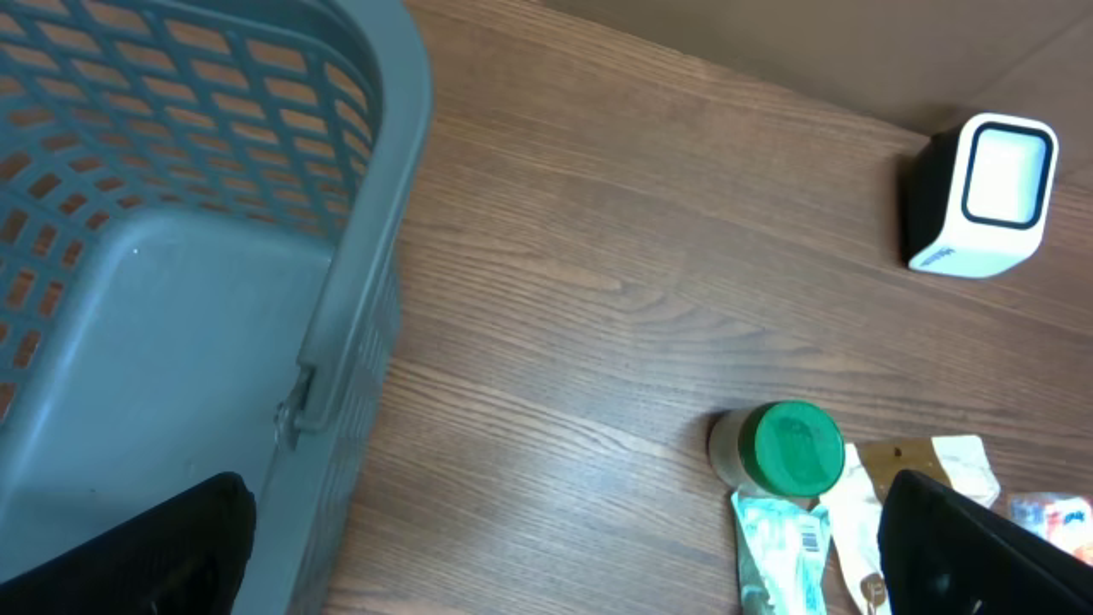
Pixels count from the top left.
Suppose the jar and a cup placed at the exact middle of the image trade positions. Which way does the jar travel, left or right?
left
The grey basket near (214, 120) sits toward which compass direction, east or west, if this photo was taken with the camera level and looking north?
west
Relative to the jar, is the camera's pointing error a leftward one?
yes
